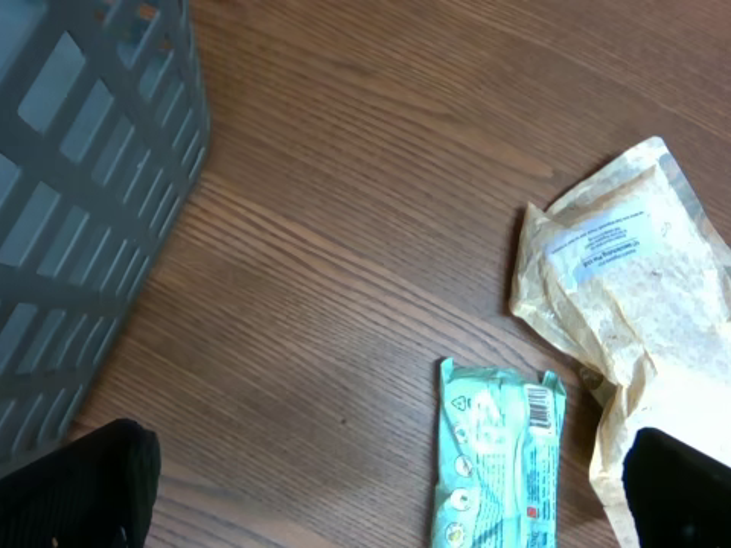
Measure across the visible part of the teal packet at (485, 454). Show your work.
Real span ~ 6.9 cm
Edges: (439, 452), (558, 458)
Apparent span = sqrt((558 - 439)**2 + (458 - 452)**2) = 119 px
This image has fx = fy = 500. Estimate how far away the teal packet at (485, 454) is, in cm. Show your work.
Distance from the camera = focal length * real span / apparent span = 500 * 6.9 / 119 = 29.0 cm
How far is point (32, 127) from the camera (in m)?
0.135
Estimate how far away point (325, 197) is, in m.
0.331
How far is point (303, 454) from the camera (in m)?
0.300
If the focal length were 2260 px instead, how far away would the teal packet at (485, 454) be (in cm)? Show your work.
Distance from the camera = focal length * real span / apparent span = 2260 * 6.9 / 119 = 131.0 cm
